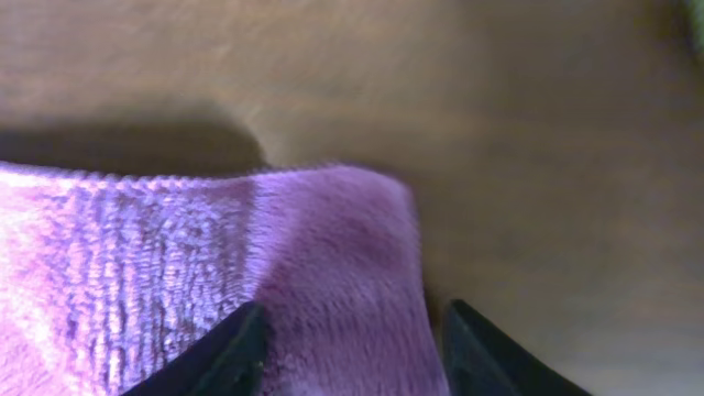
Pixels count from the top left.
Which one's further back, the point at (629, 215) or the point at (186, 354)? -> the point at (629, 215)
Where along the depth axis is the point at (319, 103), counting from the camera? (in cm) -> about 10.3 cm
Find the distance between the point at (493, 46) and the camera. (in cm) -> about 10.4 cm
In three-dimensional space, how far apart are the point at (604, 32) and the point at (493, 46)? (in cm) -> about 3.4 cm
Can you measure the point at (319, 103) to the point at (76, 54)? (in cm) -> about 7.2 cm
How far from the camera would you say the point at (455, 144) is? (in cm) -> about 10.4 cm
